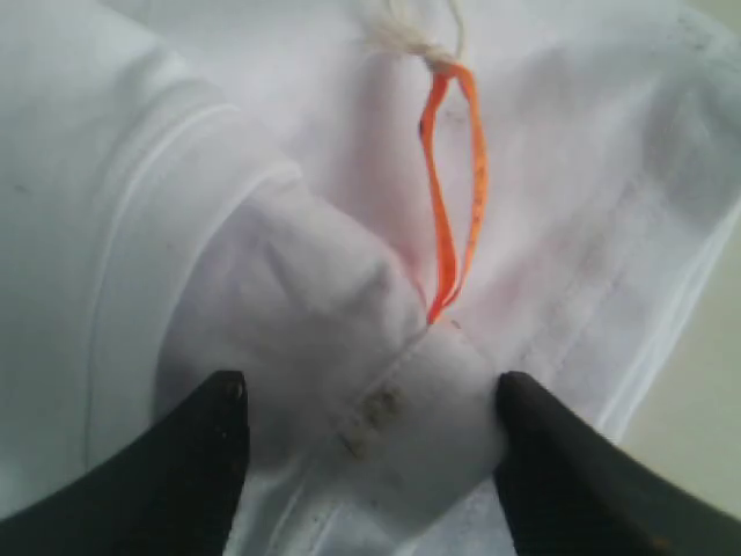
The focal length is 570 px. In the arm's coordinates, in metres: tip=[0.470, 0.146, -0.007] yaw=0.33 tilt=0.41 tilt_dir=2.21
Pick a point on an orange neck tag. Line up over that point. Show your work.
Orange neck tag: pixel (448, 290)
Going straight down, the gripper lands at: (366, 408)
Offset right in the image ~ 0.017 m
Offset up in the image ~ 0.025 m
Image right, in the arm's axes = (cos(yaw), sin(yaw)) = (cos(0.33), sin(0.33)) = (0.946, 0.324)
Image up, in the arm's axes = (-sin(yaw), cos(yaw)) = (-0.324, 0.946)
Move = offset right * image right + offset up * image up = 0.017 * (0.946, 0.324) + 0.025 * (-0.324, 0.946) = (0.008, 0.029) m
New position = tip + move = (0.470, 0.146) + (0.008, 0.029) = (0.478, 0.175) m
Length of the move = sqrt(0.008**2 + 0.029**2) = 0.030 m
Lined up already (within 0.02 m)? 0.030 >= 0.02, so no
